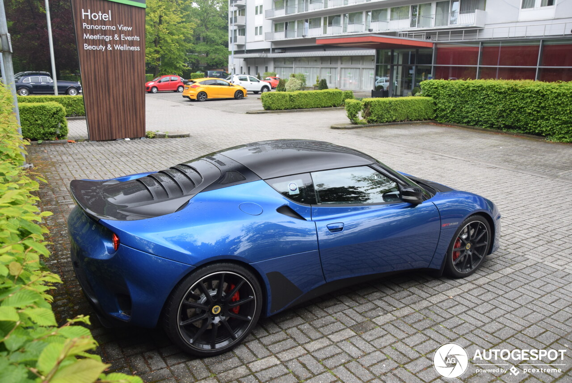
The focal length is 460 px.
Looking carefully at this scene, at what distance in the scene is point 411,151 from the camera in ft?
43.5

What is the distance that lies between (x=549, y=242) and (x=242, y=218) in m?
4.71

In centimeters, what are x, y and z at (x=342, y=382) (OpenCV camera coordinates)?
(39, 134, 325)

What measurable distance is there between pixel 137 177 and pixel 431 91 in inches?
697

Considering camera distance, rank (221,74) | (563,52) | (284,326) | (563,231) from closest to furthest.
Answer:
(284,326)
(563,231)
(563,52)
(221,74)

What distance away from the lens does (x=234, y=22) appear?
7181 cm

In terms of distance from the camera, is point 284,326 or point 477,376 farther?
point 284,326

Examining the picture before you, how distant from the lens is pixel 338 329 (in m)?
3.96

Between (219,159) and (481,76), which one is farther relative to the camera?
(481,76)

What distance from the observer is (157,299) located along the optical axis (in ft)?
10.7

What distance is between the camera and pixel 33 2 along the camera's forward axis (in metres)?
38.1

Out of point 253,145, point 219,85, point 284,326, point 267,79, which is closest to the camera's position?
point 284,326

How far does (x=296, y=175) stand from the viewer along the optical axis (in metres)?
4.11

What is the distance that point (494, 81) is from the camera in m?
17.8

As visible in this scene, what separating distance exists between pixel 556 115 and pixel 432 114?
5528 millimetres

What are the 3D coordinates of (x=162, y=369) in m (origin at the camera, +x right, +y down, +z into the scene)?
(-0.89, 1.28, 3.34)

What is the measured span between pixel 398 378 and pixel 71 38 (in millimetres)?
39797

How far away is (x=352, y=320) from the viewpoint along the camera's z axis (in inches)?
162

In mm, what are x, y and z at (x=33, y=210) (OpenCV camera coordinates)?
(-1463, 108, 2684)

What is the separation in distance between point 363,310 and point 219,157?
200 centimetres

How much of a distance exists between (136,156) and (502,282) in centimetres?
907

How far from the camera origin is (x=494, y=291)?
475 centimetres

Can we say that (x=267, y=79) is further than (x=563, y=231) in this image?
Yes
